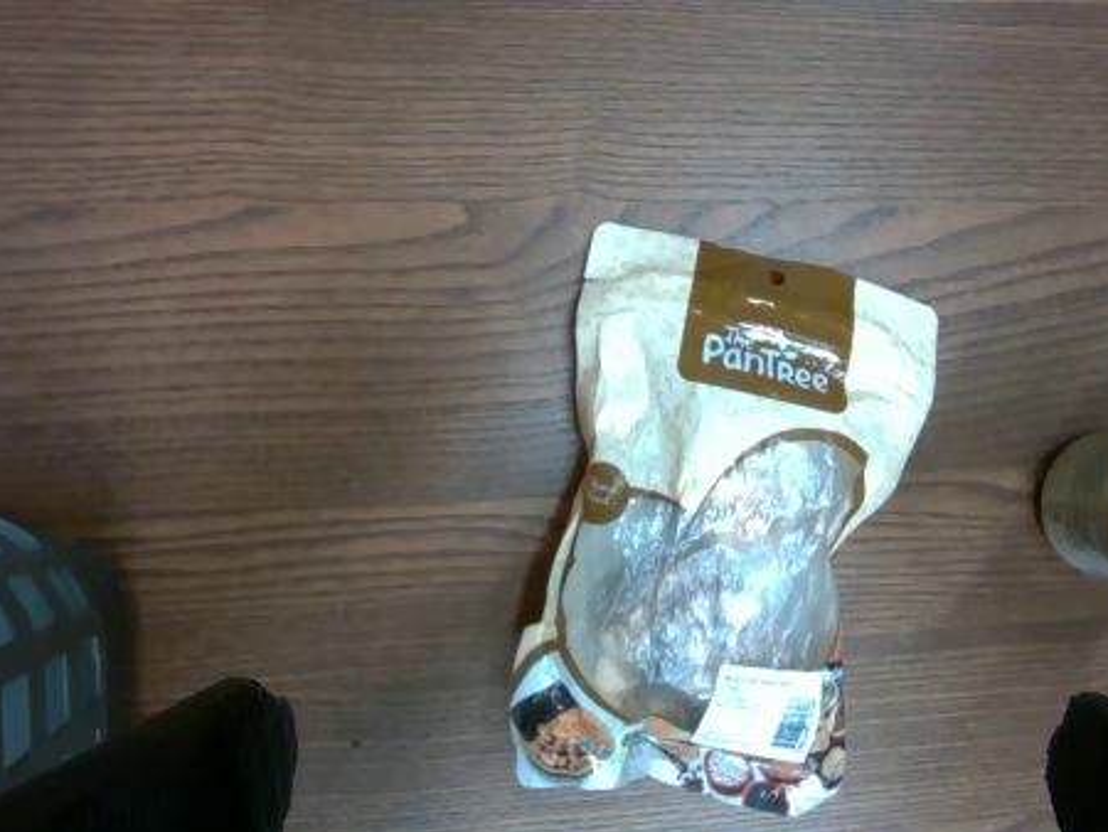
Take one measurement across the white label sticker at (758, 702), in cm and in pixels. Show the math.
True size ≈ 3.4 cm
Opposite edges: (752, 754), (763, 671)
Apparent size = sqrt((763 - 752)^2 + (754 - 671)^2) = 84 px
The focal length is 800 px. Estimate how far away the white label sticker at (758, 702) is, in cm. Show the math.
Depth = focal length * true size / apparent size = 800 * 3.4 / 84 = 32.4 cm
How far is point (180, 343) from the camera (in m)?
0.312
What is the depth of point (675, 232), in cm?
34.1
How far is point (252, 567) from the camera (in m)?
0.318
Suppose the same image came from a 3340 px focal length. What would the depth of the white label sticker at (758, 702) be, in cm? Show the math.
Depth = focal length * true size / apparent size = 3340 * 3.4 / 84 = 135.2 cm
